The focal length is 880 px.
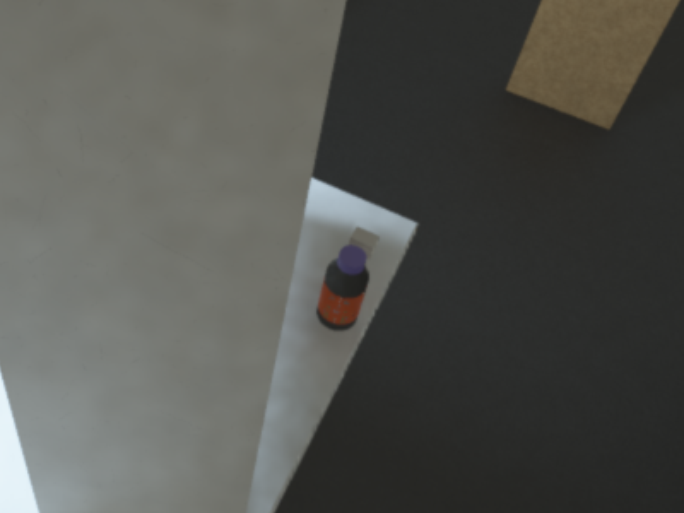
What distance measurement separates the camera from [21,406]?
2.098 ft

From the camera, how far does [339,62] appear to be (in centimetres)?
259.7

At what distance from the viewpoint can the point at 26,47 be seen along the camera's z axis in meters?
0.370

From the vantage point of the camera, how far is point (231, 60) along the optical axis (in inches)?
14.61

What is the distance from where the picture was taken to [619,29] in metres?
2.349

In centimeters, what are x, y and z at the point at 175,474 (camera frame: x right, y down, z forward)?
(-13.5, 17.6, 71.5)

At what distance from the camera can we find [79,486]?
29.50 inches

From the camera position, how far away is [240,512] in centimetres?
76.7

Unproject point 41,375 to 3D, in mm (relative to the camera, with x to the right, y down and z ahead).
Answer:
(-208, 82, 601)

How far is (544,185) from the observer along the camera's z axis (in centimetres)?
241.6

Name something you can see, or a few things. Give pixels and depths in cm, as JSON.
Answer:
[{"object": "bottle", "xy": [342, 289], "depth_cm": 96.0}]
